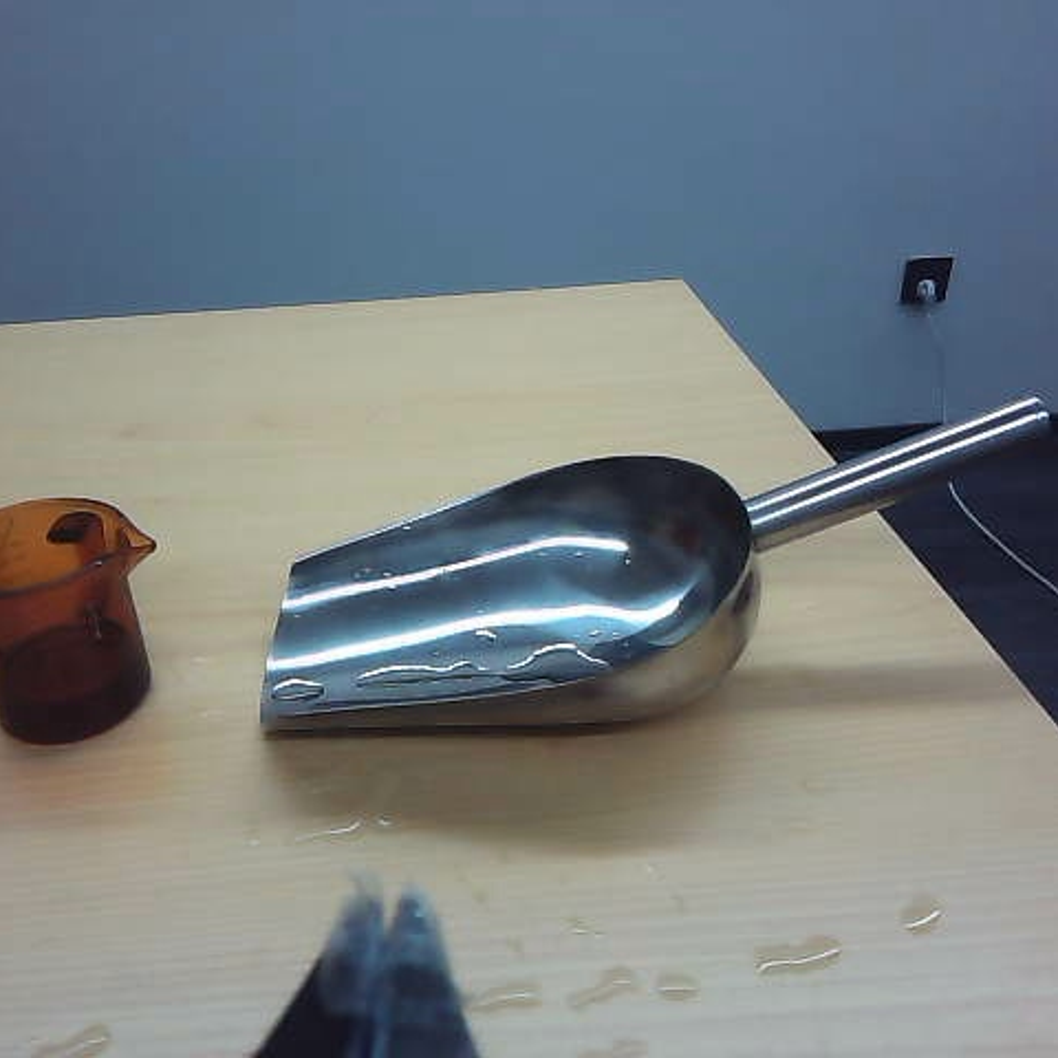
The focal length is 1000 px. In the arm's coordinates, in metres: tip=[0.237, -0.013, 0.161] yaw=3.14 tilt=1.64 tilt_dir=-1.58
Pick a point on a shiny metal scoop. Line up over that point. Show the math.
Shiny metal scoop: at (516, 596)
Where the gripper would land: below the image
Offset right in the image ≈ 0.011 m
Offset up in the image ≈ 0.238 m
Image right, in the arm's axes = (cos(yaw), sin(yaw)) = (cos(3.14), sin(3.14)) = (-1.000, 0.002)
Image up, in the arm's axes = (-sin(yaw), cos(yaw)) = (-0.002, -1.000)
Move = offset right × image right + offset up × image up = 0.011 × (-1.000, 0.002) + 0.238 × (-0.002, -1.000) = (-0.011, -0.238) m
Goal = tip + move = (0.237, -0.013) + (-0.011, -0.238) = (0.226, -0.251) m
Length of the move = √((-0.011)² + (-0.238)²) = 0.238 m
Lined up before moving (within 0.02 m)? 0.238 ≥ 0.02, so no
